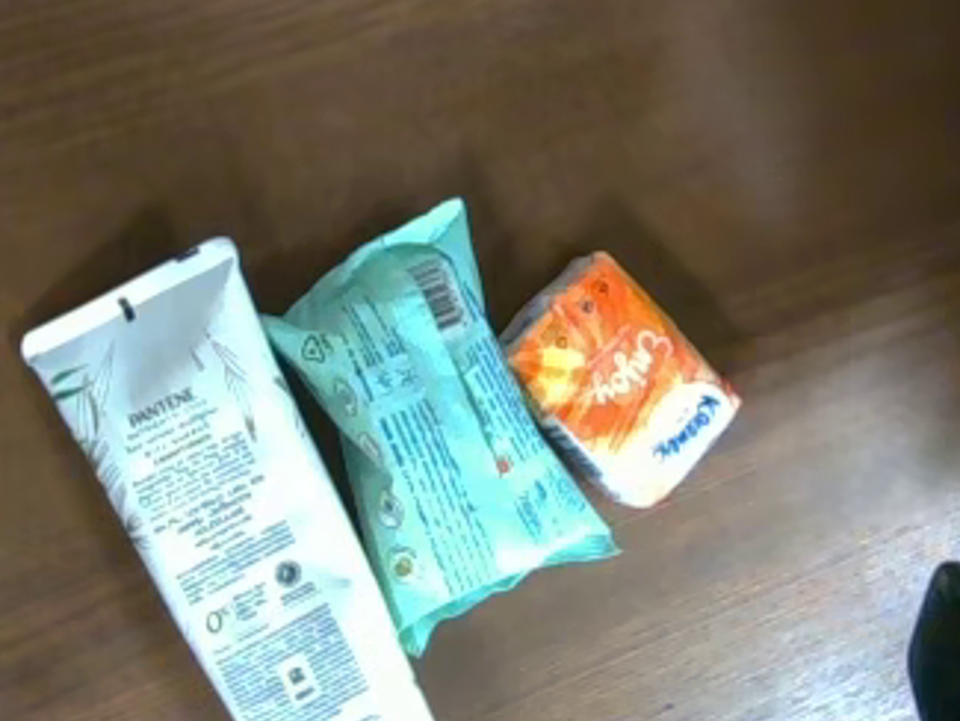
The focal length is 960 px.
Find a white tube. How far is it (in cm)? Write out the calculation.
Position in the image: (152, 361)
Edge pixels: (170, 610), (347, 521)
Size in the image = √((347 - 170)² + (610 - 521)²) = 198 px
Real size ≈ 5.7 cm
Distance = focal length · real size / size in the image = 960 · 5.7 / 198 = 27.6 cm
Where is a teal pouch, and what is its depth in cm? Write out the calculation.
Position in the image: (474, 506)
Edge pixels: (347, 466), (517, 390)
Size in the image = √((517 - 347)² + (466 - 390)²) = 186 px
Real size ≈ 5.5 cm
Distance = focal length · real size / size in the image = 960 · 5.5 / 186 = 28.4 cm
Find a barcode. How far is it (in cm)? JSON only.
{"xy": [432, 276], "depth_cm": 27.9}
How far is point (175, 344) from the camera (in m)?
0.283
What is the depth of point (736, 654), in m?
0.349
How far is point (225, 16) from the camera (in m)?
0.326
